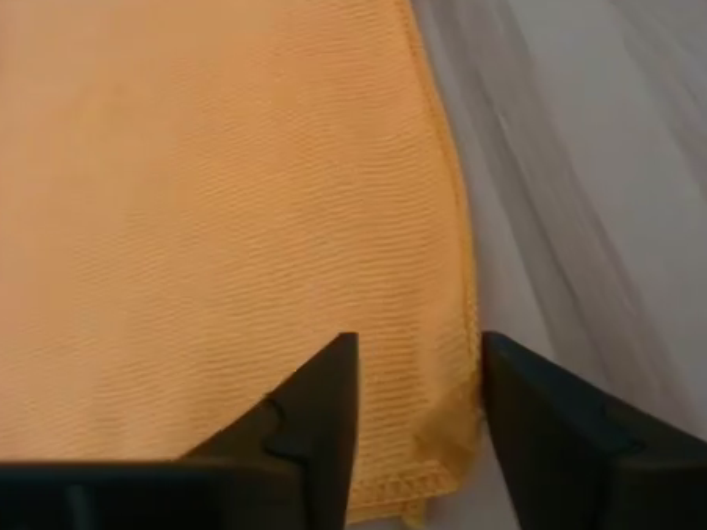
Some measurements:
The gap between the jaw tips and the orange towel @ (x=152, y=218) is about 0.10 m.
